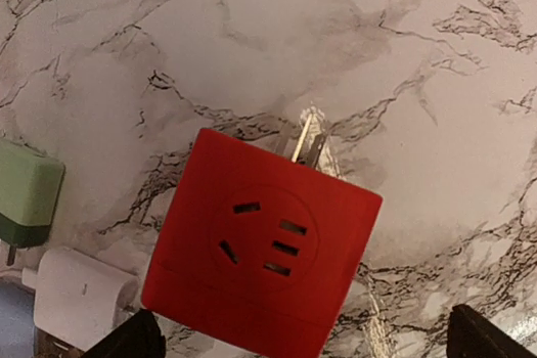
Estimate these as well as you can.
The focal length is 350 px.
If we want the gripper farther from the white plug at column 84, row 294, do we nudge it right or left?
right
Picture the gripper moving 10 millimetres forward the way it points: would its fingertips end up short of the white plug at column 84, row 294?
yes
